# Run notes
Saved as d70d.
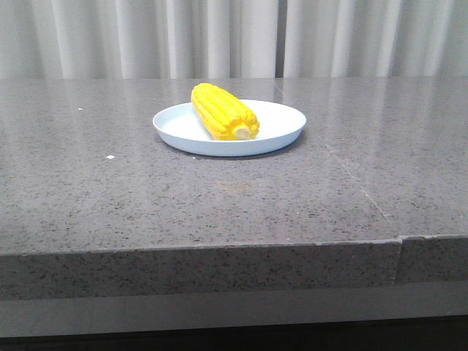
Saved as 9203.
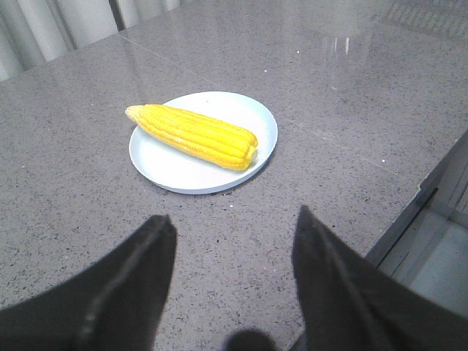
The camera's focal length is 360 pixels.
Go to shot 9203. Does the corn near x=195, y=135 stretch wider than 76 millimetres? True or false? false
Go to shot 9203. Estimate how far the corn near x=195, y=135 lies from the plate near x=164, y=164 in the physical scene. 57 millimetres
